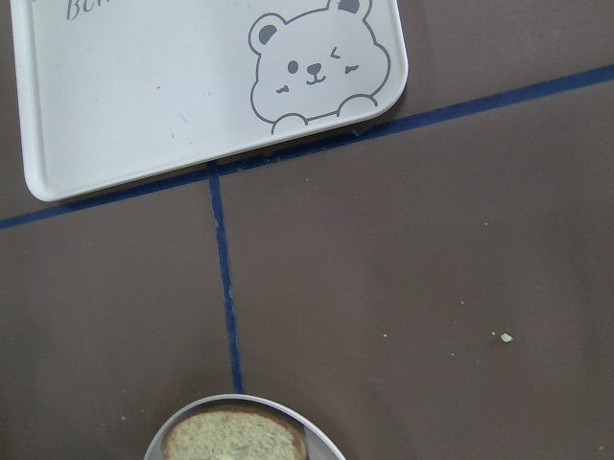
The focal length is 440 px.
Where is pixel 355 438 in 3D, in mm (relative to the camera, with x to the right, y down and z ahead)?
(35, 156, 329)

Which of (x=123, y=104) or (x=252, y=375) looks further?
(x=123, y=104)

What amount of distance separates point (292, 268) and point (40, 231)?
0.276 metres

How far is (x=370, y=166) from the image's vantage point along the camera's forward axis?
1.090ft

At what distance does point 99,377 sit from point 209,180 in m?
0.214

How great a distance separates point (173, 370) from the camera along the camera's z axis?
15.18 inches

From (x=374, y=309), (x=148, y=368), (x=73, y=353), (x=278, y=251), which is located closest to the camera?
(x=374, y=309)

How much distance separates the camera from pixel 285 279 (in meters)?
0.352

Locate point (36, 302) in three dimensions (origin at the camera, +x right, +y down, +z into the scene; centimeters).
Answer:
(-27.3, 7.4, 44.5)

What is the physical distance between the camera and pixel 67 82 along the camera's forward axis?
1.443 feet

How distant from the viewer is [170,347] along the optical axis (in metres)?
0.388

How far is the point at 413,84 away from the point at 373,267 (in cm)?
13.7

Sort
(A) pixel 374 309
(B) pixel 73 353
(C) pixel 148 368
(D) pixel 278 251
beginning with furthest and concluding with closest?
(B) pixel 73 353, (C) pixel 148 368, (D) pixel 278 251, (A) pixel 374 309

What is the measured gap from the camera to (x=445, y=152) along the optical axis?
31.4 cm

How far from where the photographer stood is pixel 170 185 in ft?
1.293

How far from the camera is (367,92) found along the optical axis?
13.10 inches

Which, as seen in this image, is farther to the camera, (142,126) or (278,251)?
(142,126)

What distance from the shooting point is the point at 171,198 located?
0.393 m

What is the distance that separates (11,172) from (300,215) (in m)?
0.331

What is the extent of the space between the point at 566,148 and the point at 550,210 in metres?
0.042

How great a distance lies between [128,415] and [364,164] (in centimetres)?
30.6

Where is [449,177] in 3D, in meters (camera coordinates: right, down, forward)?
(0.099, -0.036, 0.312)

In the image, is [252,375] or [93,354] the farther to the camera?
[93,354]
